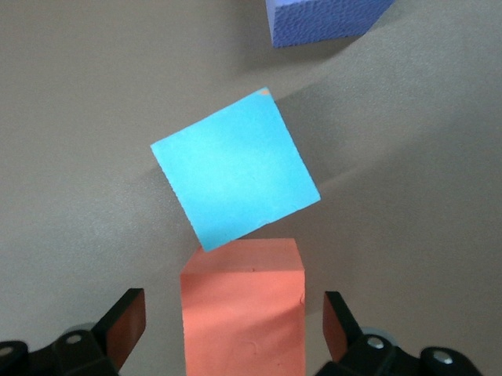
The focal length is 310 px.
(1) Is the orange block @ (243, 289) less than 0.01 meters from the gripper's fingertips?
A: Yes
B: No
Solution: B
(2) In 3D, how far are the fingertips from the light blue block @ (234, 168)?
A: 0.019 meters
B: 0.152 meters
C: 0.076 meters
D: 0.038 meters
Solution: C
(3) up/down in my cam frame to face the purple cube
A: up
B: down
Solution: A
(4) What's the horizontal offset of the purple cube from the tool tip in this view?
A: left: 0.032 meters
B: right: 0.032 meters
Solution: B
